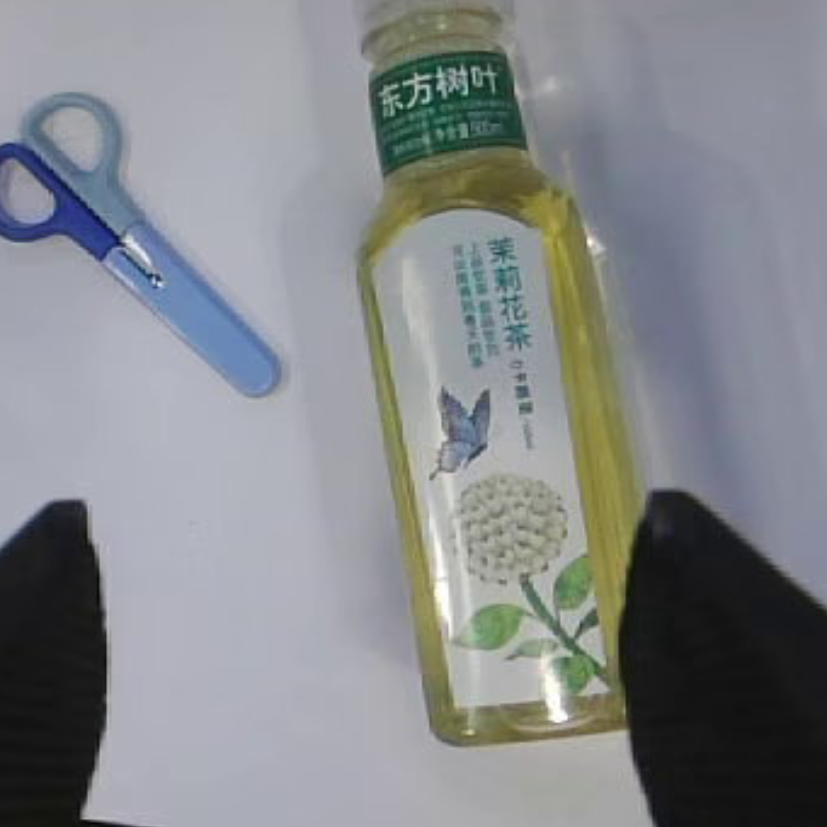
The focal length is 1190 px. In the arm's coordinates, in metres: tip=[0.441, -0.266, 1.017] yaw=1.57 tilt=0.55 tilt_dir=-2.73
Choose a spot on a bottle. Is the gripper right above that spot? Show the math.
Bottle: at (517, 493)
Going straight down, the gripper lands at: (510, 432)
Error right in the picture ≈ 0.001 m
Error up in the picture ≈ -0.014 m
Picture right, in the arm's axes = (cos(yaw), sin(yaw)) = (cos(1.57), sin(1.57)) = (0.001, 1.000)
Picture up, in the arm's axes = (-sin(yaw), cos(yaw)) = (-1.000, 0.001)
Move = error right × picture right + error up × picture up = 0.001 × (0.001, 1.000) + (-0.014) × (-1.000, 0.001) = (0.014, 0.001) m
Goal = tip + move = (0.441, -0.266) + (0.014, 0.001) = (0.455, -0.265) m
Distance to move = √(0.014² + 0.001²) = 0.014 m
Lined up (within 0.02 m)? 0.014 < 0.02, so yes
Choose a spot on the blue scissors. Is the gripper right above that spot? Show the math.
Blue scissors: at (98, 214)
Going straight down, the gripper lands at: (510, 432)
Error right in the picture ≈ -0.137 m
Error up in the picture ≈ 0.065 m
Picture right, in the arm's axes = (cos(yaw), sin(yaw)) = (cos(1.57), sin(1.57)) = (0.001, 1.000)
Picture up, in the arm's axes = (-sin(yaw), cos(yaw)) = (-1.000, 0.001)
Move = error right × picture right + error up × picture up = -0.137 × (0.001, 1.000) + 0.065 × (-1.000, 0.001) = (-0.065, -0.137) m
Goal = tip + move = (0.441, -0.266) + (-0.065, -0.137) = (0.376, -0.403) m
Distance to move = √((-0.065)² + (-0.137)²) = 0.152 m
Lined up (within 0.02 m)? 0.152 ≥ 0.02, so no
